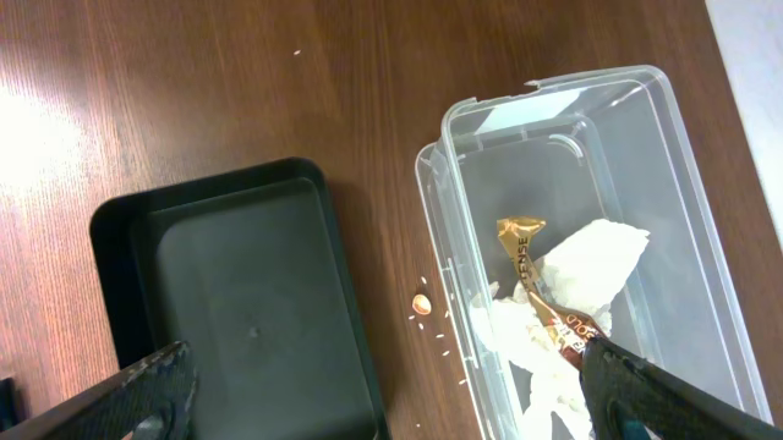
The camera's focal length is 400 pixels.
Estimate how much forward motion is left before the fingertips come level with the shallow black tray at pixel (245, 306). Use centimetres. Roughly is fine.
Answer:
21 centimetres
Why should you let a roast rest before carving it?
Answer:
Resting helps the meat hold on to its juices when it is cut.
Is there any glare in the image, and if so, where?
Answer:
Yes, bright glare at the left edge
In which direction and by how much should the end effector translate sideways to align with the tub at pixel (685, 232) (centimetres)? Roughly is fine.
Answer:
right 24 centimetres
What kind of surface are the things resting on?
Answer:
A dark brown wooden surface
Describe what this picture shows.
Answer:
An empty black tray sits beside a clear plastic bin holding a shiny brown wrapper and crumpled white tissue, with small crumbs and scraps scattered between them.
Which side of the fingers is the paper at pixel (601, 263) on, and how far over (centimetres)? Roughly is fine.
Answer:
right 19 centimetres
Tell me the sideways offset of the wrapper at pixel (529, 263) relative to the end effector. Use centimetres. Roughly is fine.
Answer:
right 13 centimetres
